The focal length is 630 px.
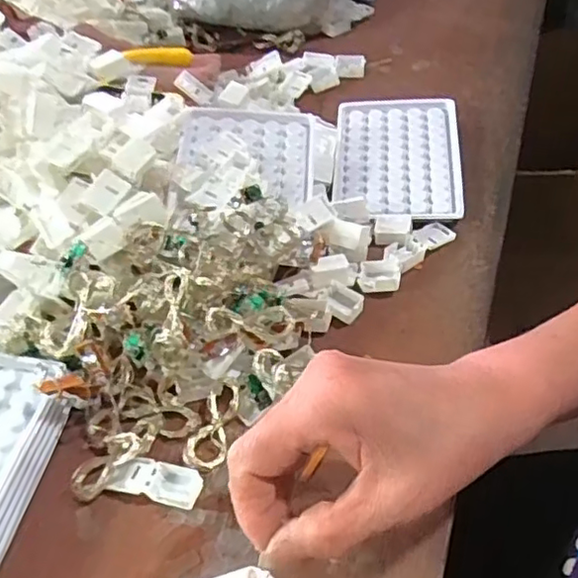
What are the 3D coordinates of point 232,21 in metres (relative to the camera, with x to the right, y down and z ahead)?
(-0.048, -0.251, 0.618)

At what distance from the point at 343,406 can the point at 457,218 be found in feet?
0.817

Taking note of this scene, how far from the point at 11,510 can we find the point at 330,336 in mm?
193

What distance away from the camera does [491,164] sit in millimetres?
477

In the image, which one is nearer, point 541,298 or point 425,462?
point 425,462

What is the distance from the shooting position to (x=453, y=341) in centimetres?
37.7

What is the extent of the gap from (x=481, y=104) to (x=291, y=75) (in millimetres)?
168

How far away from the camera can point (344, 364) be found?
0.244m

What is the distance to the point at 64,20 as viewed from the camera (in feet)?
1.986

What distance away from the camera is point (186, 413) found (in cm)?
36.7

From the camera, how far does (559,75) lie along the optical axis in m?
0.822

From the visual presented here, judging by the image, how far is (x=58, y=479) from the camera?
1.182 ft

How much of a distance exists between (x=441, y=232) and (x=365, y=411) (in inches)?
9.45

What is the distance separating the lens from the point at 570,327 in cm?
28.7

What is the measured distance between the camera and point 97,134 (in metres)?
0.442

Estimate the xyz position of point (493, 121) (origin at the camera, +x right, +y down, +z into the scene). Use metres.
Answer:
(0.174, -0.141, 0.516)

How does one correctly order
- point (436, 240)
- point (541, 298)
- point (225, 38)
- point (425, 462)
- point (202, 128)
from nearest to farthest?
point (425, 462) → point (436, 240) → point (202, 128) → point (225, 38) → point (541, 298)

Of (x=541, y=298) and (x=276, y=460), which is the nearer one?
(x=276, y=460)

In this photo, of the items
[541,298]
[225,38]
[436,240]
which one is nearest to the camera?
[436,240]

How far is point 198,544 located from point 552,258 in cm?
52.8

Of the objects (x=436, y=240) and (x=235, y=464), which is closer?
(x=235, y=464)

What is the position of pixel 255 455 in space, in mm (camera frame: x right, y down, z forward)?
(-11, 61, 232)

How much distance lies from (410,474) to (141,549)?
168 millimetres
